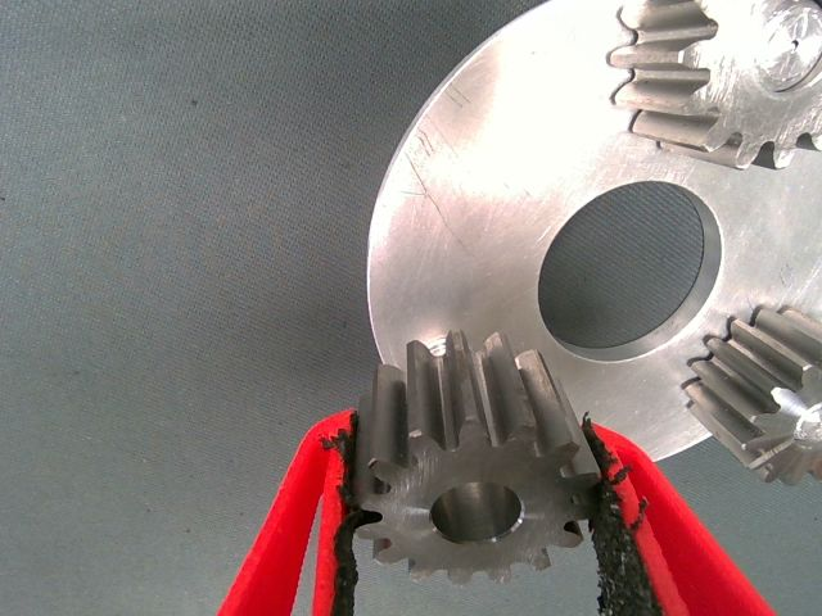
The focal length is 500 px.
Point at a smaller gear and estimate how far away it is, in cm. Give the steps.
Location: (754, 394)
Edges: (753, 325), (753, 469)
Span in pixels = 469 - 325 = 144 px
Actual span ≈ 4.0 cm
Distance = focal length · actual span / span in pixels = 500 · 4.0 / 144 = 13.9 cm
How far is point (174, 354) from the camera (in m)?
0.135
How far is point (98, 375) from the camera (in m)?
0.135
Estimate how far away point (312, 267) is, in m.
0.129
